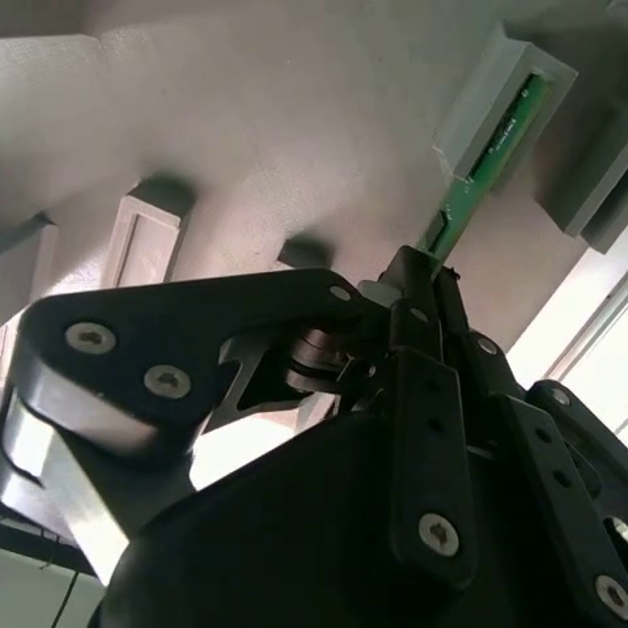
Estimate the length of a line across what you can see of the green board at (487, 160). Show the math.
Physical size ~ 5.6 cm
Endpoints: (429, 252), (541, 77)
Size in the image = sqrt((541 - 429)**2 + (252 - 77)**2) = 208 px
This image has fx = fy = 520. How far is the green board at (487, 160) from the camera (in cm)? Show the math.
Depth = focal length * physical size / size in the image = 520 * 5.6 / 208 = 14.0 cm
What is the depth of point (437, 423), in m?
0.086
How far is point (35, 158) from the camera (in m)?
0.155
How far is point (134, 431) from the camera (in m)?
0.069
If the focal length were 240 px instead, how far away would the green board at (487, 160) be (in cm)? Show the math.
Depth = focal length * physical size / size in the image = 240 * 5.6 / 208 = 6.5 cm
